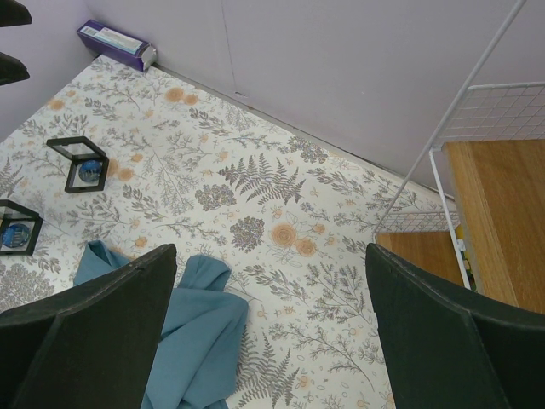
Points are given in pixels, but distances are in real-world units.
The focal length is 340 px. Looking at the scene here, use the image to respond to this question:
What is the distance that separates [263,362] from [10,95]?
0.69 meters

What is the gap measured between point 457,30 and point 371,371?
422 millimetres

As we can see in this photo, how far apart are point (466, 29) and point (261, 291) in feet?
1.35

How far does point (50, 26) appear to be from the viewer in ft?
2.13

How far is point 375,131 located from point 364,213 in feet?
0.44

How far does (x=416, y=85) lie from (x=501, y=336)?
42.9cm

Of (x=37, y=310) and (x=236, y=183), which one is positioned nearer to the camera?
(x=37, y=310)

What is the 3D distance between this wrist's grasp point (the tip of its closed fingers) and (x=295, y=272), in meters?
0.38

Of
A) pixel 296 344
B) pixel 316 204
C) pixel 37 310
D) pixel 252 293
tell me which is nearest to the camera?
pixel 37 310

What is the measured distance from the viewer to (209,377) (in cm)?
41.1

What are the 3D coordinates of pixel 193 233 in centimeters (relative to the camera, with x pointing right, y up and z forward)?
(-13.2, -4.1, 55.7)

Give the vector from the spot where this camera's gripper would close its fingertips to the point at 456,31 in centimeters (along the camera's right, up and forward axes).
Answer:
(19.1, 20.2, 19.2)

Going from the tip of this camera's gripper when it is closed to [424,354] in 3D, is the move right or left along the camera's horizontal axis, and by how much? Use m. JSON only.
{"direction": "right", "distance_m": 0.043}

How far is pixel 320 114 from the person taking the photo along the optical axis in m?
0.58

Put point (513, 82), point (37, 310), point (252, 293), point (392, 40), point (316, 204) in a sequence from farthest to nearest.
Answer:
point (316, 204) → point (252, 293) → point (392, 40) → point (513, 82) → point (37, 310)

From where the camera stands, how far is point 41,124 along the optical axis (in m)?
0.69

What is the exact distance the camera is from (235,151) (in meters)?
0.62

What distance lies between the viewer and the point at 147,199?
0.59 meters

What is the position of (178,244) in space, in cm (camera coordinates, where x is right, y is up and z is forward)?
(-15.5, -6.0, 55.1)

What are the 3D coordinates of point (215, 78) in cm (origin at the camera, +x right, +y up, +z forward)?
(-11.3, 25.7, 66.2)

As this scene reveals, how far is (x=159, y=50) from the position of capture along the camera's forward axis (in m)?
0.68

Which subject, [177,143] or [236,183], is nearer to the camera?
[236,183]

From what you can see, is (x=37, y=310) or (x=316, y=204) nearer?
(x=37, y=310)

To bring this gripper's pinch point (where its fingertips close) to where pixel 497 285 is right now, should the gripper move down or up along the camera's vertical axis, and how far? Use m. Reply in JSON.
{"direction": "down", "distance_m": 0.043}

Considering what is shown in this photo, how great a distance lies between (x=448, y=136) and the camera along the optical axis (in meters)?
0.41

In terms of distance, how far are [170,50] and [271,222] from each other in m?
0.41

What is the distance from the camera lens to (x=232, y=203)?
57.5 cm
